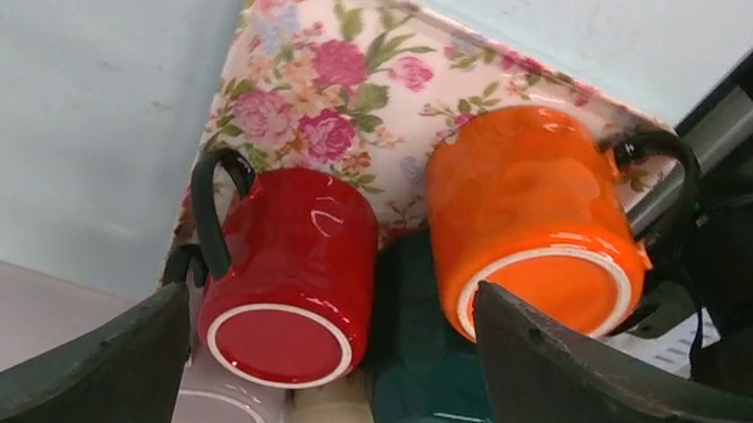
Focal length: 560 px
> If the image were flipped vertically, which would be further left, the red mug at (x=293, y=280) or the orange mug at (x=528, y=214)? Answer in JSON.
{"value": "the red mug"}
> Suppose the arm on whichever side of the frame is closer handles the orange mug at (x=528, y=214). Is that the right-side arm? Answer in JSON.
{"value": "yes"}
> Splitting the image down the middle, would the left piece hold more or less of the pale lilac mug at (x=221, y=409) than the right piece? Answer in JSON.
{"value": "more"}
